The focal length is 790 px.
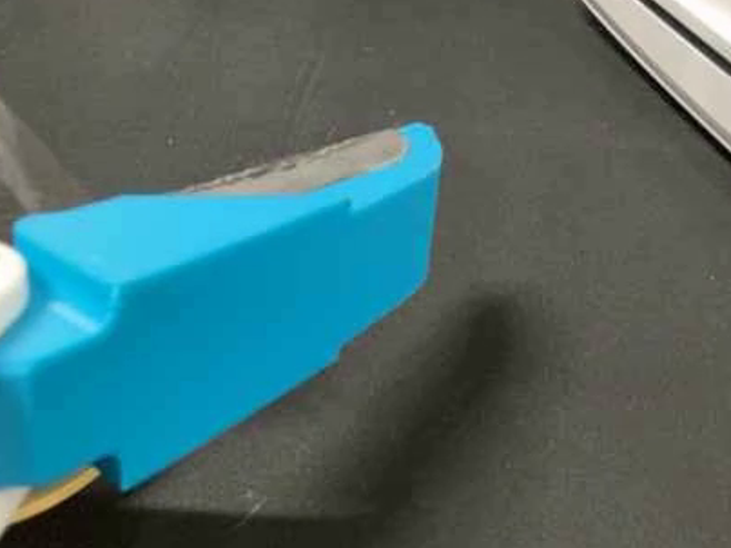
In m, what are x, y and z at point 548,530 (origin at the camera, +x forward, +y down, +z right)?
(0.168, 0.054, 0.039)

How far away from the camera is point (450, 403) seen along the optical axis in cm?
19.1

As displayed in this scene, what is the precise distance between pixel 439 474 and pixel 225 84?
17.0 cm

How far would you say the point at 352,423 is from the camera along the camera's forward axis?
0.189 metres

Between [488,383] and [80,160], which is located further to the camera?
[80,160]

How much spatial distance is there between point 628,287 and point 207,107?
15.4 centimetres

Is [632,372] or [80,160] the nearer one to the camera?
[632,372]

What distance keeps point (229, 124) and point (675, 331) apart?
158 millimetres

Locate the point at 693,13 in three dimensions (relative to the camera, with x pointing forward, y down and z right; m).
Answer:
(0.250, -0.086, 0.108)

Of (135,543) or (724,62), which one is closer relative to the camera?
(135,543)

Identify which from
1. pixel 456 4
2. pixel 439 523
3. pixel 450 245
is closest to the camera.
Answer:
pixel 439 523

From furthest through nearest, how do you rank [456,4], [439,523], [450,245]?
[456,4] → [450,245] → [439,523]

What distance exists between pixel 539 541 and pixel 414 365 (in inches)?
2.06

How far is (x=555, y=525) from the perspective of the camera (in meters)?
0.169

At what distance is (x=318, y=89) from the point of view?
285 mm

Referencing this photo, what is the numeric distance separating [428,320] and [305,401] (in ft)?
0.129

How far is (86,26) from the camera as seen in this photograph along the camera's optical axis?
314 millimetres

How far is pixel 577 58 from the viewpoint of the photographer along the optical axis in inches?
11.76

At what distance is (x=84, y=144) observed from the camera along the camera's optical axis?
26.2 cm

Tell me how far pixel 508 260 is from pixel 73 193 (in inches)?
5.11

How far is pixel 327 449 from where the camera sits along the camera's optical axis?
0.184 m

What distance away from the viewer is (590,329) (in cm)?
20.6

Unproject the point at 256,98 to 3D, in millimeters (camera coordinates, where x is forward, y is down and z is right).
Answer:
(280, -62, -38)
